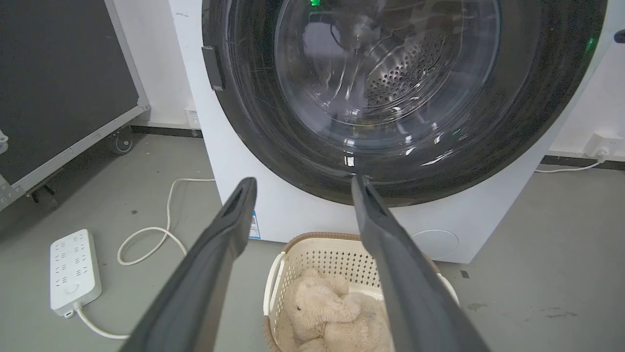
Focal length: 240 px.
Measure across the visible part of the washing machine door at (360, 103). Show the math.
Actual size ≈ 47.8 cm
Edge pixels: (220, 103), (567, 103)
Size in pixels = 567 - 220 = 347 px
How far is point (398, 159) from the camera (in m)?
0.40
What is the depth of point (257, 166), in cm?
48.2
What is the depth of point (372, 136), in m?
0.43
